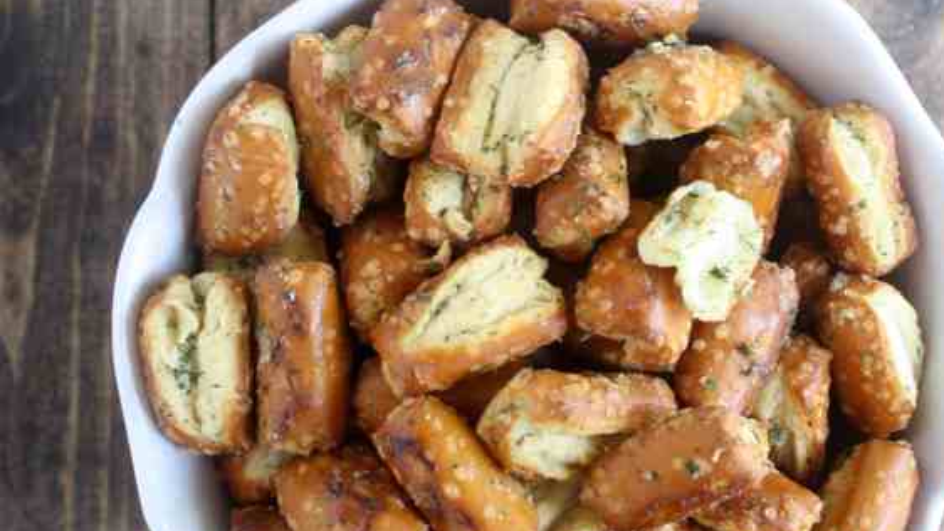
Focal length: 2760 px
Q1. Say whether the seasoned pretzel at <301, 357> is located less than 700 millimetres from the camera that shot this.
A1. Yes

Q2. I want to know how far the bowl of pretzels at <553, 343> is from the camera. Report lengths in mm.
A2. 466 millimetres

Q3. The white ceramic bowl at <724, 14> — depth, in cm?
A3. 48.1 centimetres

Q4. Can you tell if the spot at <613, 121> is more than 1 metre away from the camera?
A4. No

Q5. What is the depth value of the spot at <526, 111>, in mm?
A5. 448 millimetres

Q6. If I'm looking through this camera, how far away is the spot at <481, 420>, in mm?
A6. 450 millimetres

